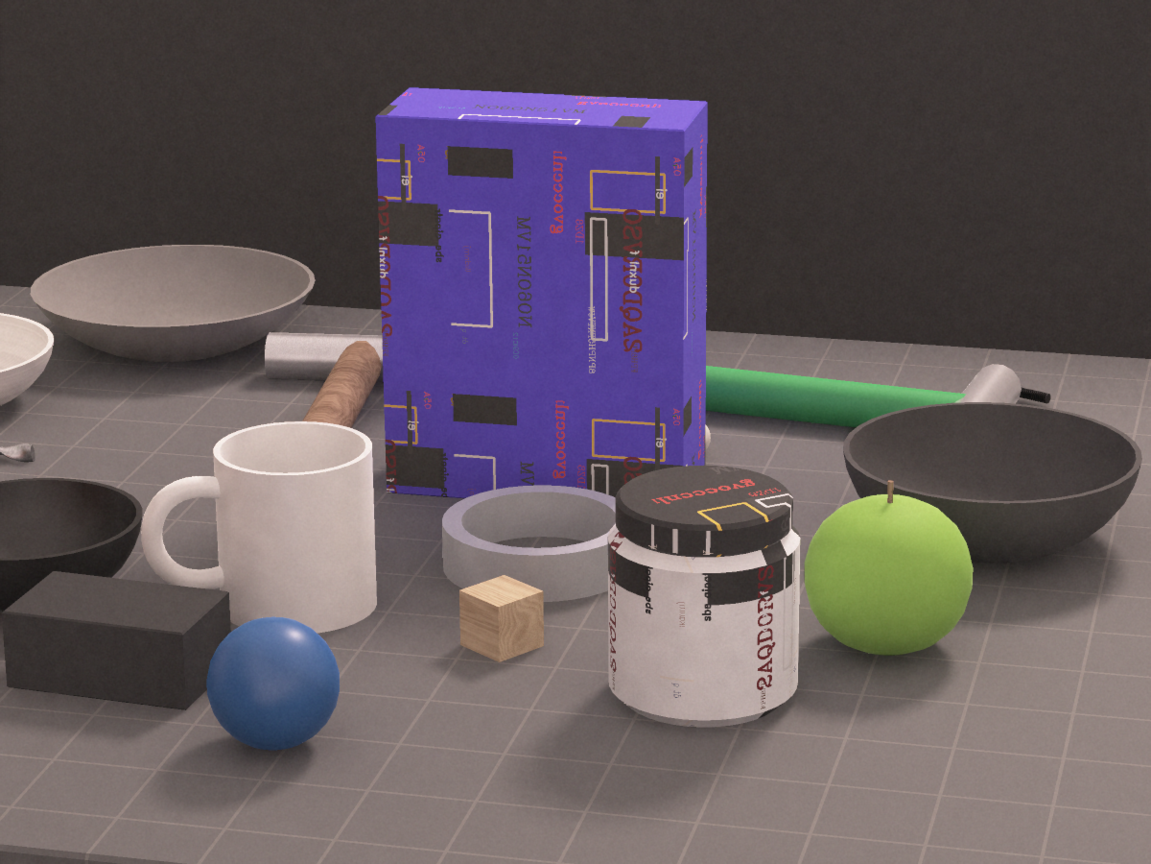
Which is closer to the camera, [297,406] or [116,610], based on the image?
[116,610]

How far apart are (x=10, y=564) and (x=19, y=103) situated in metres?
0.841

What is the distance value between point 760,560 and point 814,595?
86mm

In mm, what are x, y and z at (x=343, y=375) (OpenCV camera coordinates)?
(-128, -31, 1776)

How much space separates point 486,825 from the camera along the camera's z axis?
131.2cm

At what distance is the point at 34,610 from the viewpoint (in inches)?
56.43

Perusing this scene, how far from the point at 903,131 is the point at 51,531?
759 millimetres

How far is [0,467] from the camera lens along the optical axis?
5.633 feet

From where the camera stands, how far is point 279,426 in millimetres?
1539

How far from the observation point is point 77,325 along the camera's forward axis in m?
1.847

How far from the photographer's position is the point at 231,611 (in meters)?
1.511

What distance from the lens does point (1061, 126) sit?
2.097m

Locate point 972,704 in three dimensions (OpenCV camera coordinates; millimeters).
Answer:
(175, 120, 1420)

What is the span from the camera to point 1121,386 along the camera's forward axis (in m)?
1.827

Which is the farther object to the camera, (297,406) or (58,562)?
(297,406)

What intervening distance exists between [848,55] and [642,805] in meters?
0.897

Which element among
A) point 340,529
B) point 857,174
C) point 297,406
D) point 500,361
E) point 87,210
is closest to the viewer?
point 340,529
